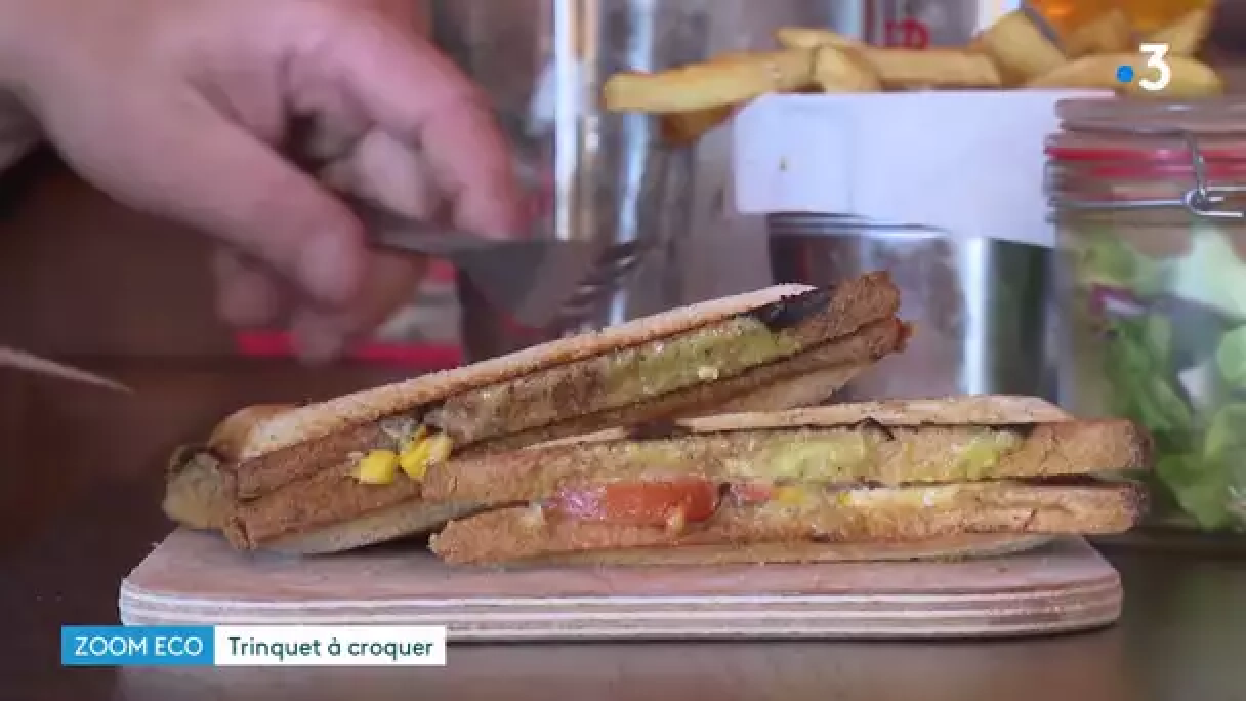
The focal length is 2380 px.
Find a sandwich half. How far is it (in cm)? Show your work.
Pixel: (521, 408)
Endpoints: (164, 507), (896, 310)
Size in pixels = sqrt((896 - 164)^2 + (507 - 310)^2) = 758 px
Physical size ≈ 14.8 cm
Depth = focal length * physical size / size in pixels = 2380 * 14.8 / 758 = 46.5 cm
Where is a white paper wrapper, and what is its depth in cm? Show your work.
Pixel: (904, 156)
Endpoints: (736, 152), (1044, 165)
Size in pixels = sqrt((1044 - 736)^2 + (165 - 152)^2) = 308 px
Physical size ≈ 7.1 cm
Depth = focal length * physical size / size in pixels = 2380 * 7.1 / 308 = 54.9 cm
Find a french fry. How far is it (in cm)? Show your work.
Pixel: (710, 83)
Endpoints: (603, 99), (812, 68)
Size in pixels = sqrt((812 - 603)^2 + (99 - 68)^2) = 211 px
Physical size ≈ 5.0 cm
Depth = focal length * physical size / size in pixels = 2380 * 5.0 / 211 = 56.4 cm
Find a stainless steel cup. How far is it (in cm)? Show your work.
Pixel: (939, 302)
Endpoints: (767, 222), (1052, 357)
Size in pixels = sqrt((1052 - 767)^2 + (357 - 222)^2) = 315 px
Physical size ≈ 7.4 cm
Depth = focal length * physical size / size in pixels = 2380 * 7.4 / 315 = 55.9 cm
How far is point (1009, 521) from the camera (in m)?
0.45
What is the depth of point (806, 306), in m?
0.47
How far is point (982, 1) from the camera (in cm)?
59.7
